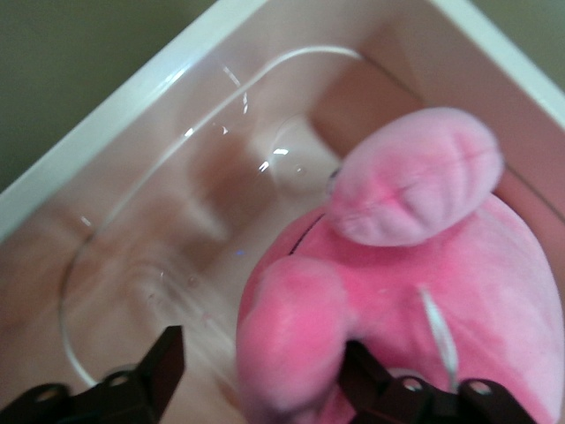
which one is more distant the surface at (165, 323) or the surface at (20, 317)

surface at (165, 323)

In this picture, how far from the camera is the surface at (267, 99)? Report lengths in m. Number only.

0.206

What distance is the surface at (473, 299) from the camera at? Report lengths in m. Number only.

0.129

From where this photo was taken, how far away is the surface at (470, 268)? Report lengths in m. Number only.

0.133

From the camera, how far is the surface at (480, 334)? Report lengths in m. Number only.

0.122

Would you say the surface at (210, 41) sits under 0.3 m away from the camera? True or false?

True.

